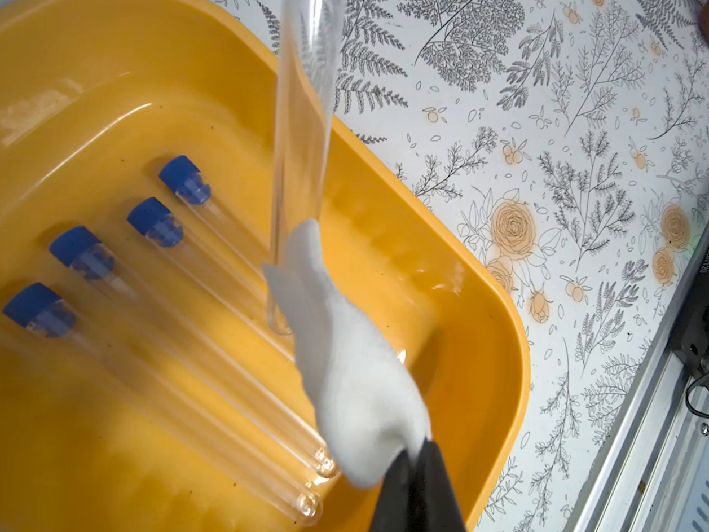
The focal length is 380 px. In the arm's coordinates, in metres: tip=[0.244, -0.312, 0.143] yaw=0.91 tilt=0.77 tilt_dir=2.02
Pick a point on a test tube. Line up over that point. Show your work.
Test tube: at (38, 310)
Going straight down, the gripper lands at: (321, 389)
Error right in the picture ~ -0.117 m
Error up in the picture ~ 0.036 m
Picture right, in the arm's axes = (cos(yaw), sin(yaw)) = (cos(0.91), sin(0.91)) = (0.614, 0.790)
Picture up, in the arm's axes = (-sin(yaw), cos(yaw)) = (-0.790, 0.614)
Move = error right * picture right + error up * picture up = -0.117 * (0.614, 0.790) + 0.036 * (-0.790, 0.614) = (-0.100, -0.070) m
Target = tip + move = (0.244, -0.312) + (-0.100, -0.070) = (0.144, -0.382) m
Distance to move = sqrt((-0.100)**2 + (-0.070)**2) = 0.122 m
Lined up before moving (within 0.02 m)? 0.122 >= 0.02, so no
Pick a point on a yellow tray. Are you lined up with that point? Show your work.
Yellow tray: at (22, 128)
Going straight down, the gripper lands at: (321, 389)
Error right in the picture ~ -0.125 m
Error up in the picture ~ 0.100 m
Picture right, in the arm's axes = (cos(yaw), sin(yaw)) = (cos(0.91), sin(0.91)) = (0.614, 0.790)
Picture up, in the arm's axes = (-sin(yaw), cos(yaw)) = (-0.790, 0.614)
Move = error right * picture right + error up * picture up = -0.125 * (0.614, 0.790) + 0.100 * (-0.790, 0.614) = (-0.156, -0.037) m
Target = tip + move = (0.244, -0.312) + (-0.156, -0.037) = (0.088, -0.349) m
Distance to move = sqrt((-0.156)**2 + (-0.037)**2) = 0.160 m
Lined up (within 0.02 m)? 0.160 >= 0.02, so no
